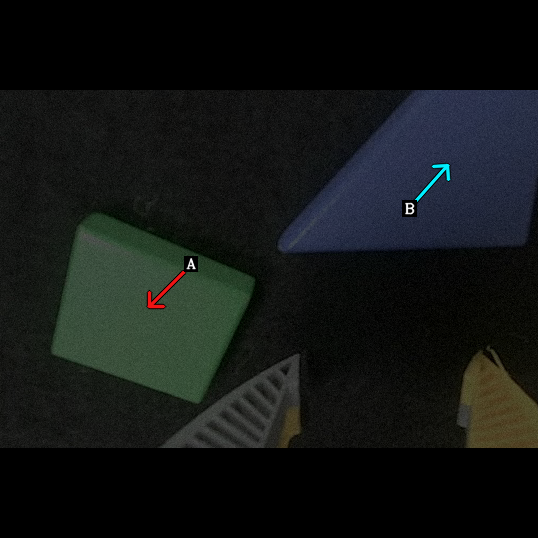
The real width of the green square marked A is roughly 3.5 centimeters.
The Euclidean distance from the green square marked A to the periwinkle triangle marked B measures 6.6 centimeters.
